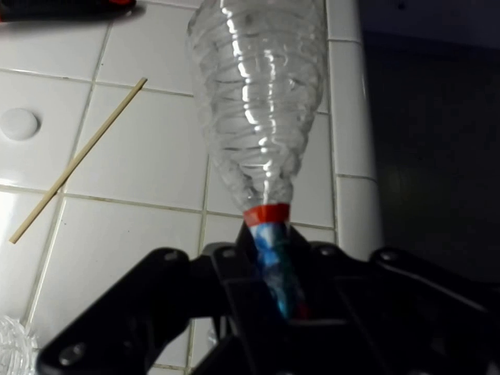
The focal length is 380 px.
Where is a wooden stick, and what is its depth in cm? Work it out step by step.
Location: (78, 158)
Edge pixels: (10, 242), (144, 77)
Span in pixels = √((144 − 10)² + (242 − 77)²) = 213 px
True span ≈ 18.5 cm
Distance from the camera = focal length × true span / span in pixels = 380 × 18.5 / 213 = 33.0 cm
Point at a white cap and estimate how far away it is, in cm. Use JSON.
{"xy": [19, 124], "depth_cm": 33.1}
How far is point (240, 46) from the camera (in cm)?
14.0
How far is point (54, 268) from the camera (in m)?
0.280
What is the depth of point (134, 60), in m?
0.371
